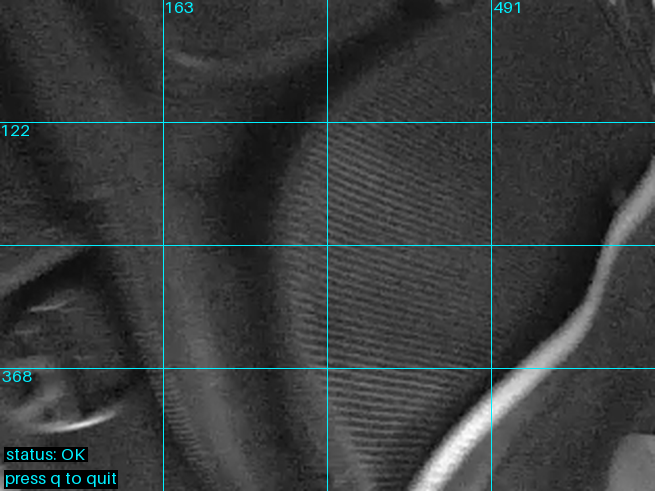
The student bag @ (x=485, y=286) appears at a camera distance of 23.7 cm.
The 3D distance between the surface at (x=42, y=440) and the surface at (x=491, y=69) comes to 16.7 cm.
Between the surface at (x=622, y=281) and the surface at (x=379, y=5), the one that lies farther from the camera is the surface at (x=622, y=281).
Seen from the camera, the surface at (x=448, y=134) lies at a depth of 22.8 cm.
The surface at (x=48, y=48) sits 15.3 cm from the camera.
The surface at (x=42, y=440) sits 16.9 cm from the camera.
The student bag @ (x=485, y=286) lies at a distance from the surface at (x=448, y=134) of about 4.5 cm.
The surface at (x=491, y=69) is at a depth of 25.1 cm.
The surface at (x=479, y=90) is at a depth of 24.4 cm.
